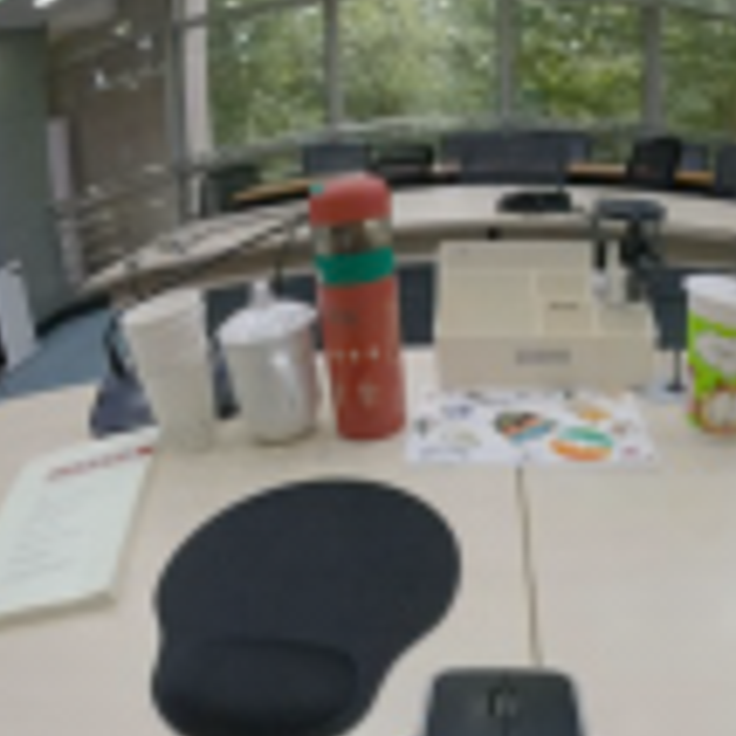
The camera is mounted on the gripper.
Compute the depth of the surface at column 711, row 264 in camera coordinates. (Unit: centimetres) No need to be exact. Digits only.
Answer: 151
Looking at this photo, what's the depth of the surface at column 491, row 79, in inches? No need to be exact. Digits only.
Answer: 188
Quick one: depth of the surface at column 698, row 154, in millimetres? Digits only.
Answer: 3864
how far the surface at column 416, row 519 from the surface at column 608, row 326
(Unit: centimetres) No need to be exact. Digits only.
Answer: 31
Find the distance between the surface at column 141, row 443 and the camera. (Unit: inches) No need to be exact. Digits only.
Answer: 23
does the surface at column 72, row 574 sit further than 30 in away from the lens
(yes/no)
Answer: No.
